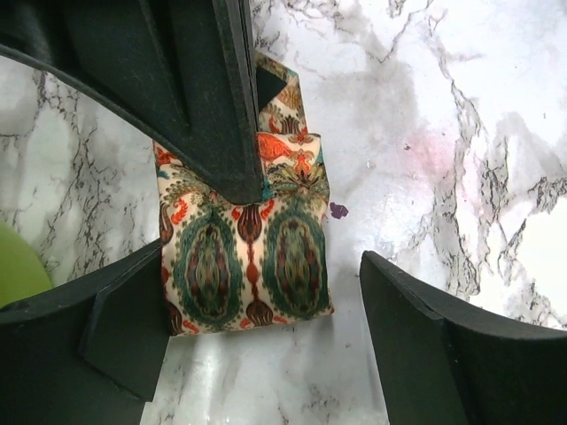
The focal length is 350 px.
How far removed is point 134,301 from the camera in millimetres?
99

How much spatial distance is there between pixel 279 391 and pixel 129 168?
0.423 feet

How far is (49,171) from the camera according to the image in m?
0.175

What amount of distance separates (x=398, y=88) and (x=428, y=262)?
0.306 feet

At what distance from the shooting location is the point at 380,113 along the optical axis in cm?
18.2

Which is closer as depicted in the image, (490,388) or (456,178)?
(490,388)

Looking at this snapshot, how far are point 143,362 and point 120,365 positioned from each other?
14 millimetres

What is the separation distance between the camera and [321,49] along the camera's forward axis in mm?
191

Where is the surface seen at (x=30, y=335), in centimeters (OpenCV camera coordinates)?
(-4.5, 2.1, 6.0)

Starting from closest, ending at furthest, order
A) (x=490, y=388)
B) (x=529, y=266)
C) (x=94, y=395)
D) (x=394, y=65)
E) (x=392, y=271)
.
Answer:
(x=490, y=388), (x=94, y=395), (x=392, y=271), (x=529, y=266), (x=394, y=65)

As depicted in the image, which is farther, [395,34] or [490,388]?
[395,34]

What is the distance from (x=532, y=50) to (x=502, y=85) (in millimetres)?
29

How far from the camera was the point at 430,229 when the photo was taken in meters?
0.168

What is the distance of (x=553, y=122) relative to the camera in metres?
0.181

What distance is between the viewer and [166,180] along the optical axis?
0.424 ft

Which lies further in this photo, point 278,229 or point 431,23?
point 431,23

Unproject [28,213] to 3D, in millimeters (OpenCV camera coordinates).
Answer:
(-127, -1, 170)

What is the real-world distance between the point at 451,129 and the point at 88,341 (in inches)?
7.16

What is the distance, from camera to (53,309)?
7.0 centimetres

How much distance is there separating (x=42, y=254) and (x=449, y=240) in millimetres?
196

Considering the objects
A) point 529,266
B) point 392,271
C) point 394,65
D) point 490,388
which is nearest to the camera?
point 490,388

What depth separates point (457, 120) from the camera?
0.594 feet

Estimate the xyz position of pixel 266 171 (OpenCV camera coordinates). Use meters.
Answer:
(-0.007, -0.017, 0.127)
